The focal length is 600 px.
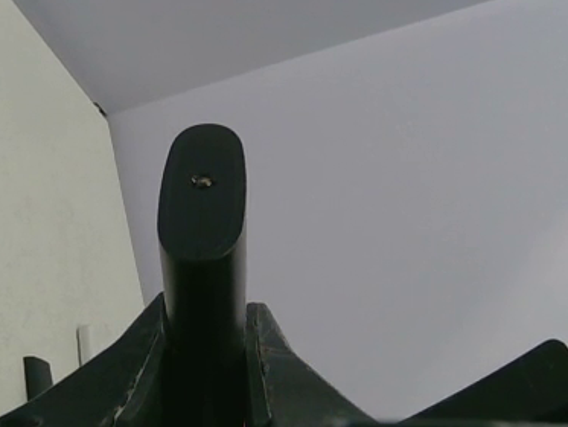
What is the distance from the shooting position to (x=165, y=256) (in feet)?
0.282

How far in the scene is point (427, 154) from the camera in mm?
958

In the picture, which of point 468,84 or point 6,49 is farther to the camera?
point 468,84

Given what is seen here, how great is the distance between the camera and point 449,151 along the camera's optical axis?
95.6 cm

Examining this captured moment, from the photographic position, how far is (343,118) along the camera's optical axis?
3.255 feet

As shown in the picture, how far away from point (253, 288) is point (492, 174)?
0.402 meters

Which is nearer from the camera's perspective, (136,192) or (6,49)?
(6,49)

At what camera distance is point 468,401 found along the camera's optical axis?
0.196 metres

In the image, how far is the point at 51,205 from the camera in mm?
630

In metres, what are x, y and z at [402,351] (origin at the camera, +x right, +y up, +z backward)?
(0.168, -0.197, -0.862)

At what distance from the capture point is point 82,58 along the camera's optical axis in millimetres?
888

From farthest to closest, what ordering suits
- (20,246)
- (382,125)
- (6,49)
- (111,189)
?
(382,125)
(111,189)
(6,49)
(20,246)

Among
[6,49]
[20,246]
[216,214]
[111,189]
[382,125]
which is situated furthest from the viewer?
[382,125]

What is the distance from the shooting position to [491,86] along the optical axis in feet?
3.237

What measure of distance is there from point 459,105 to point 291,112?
265 millimetres

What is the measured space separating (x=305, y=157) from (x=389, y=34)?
0.261 metres

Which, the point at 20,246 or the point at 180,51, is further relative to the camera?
the point at 180,51

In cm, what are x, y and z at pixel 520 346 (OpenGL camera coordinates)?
(32.6, -18.6, -85.1)

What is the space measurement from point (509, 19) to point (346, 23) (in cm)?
26.9

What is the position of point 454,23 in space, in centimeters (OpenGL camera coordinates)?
(28.0, 31.3, -103.0)

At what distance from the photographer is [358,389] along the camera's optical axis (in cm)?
84.8

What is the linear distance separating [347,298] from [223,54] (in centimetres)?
43.6

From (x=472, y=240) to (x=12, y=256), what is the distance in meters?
0.653
